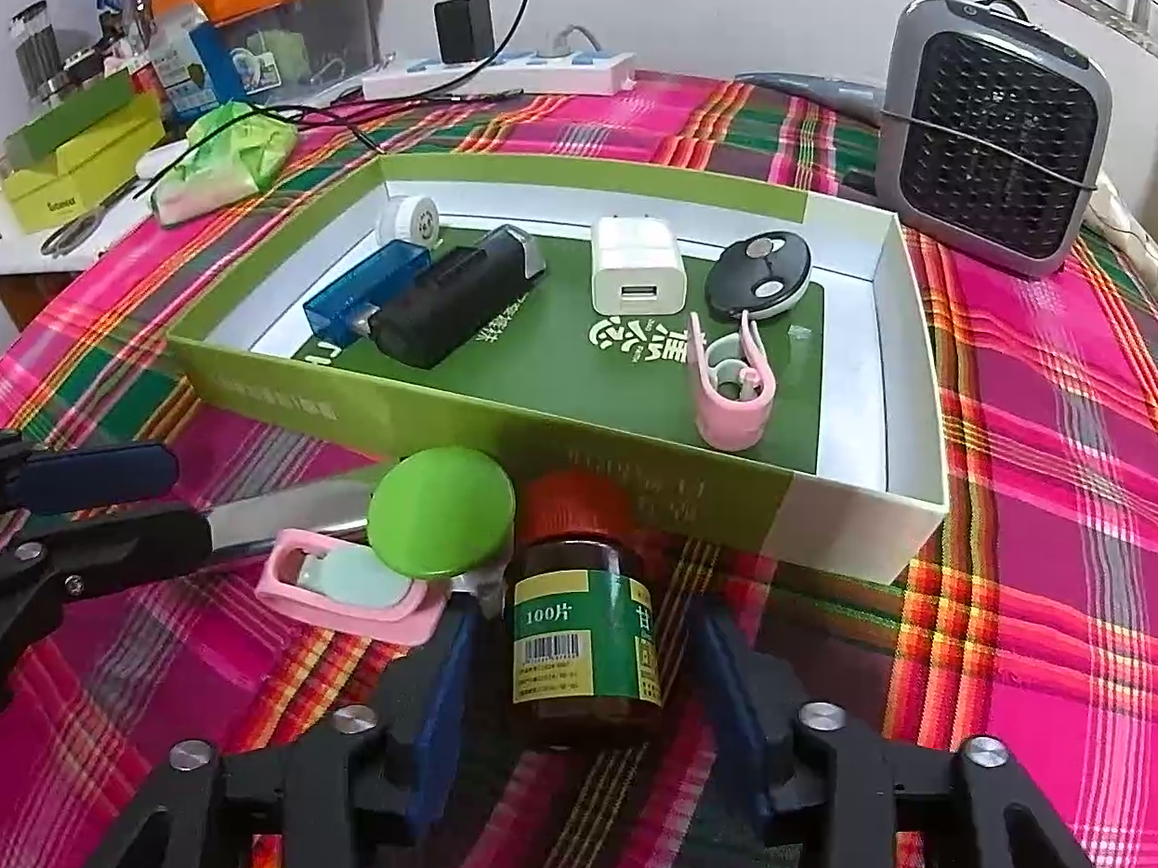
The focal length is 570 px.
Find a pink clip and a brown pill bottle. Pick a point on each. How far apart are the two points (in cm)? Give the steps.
Pink clip: pixel (732, 426), depth ≈ 15.0 cm
Brown pill bottle: pixel (577, 614), depth ≈ 10.1 cm
Offset in the image plane ≈ 5.6 cm
Depth offset = 15.0 - 10.1 = 4.9 cm
Total distance = √(offset in the image plane² + depth offset²) = √(5.6² + 4.9²) = 7.4 cm
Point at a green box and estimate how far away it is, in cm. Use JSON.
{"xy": [841, 489], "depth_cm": 10.9}
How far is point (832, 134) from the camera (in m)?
0.342
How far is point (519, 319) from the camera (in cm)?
19.9
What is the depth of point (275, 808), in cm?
6.1
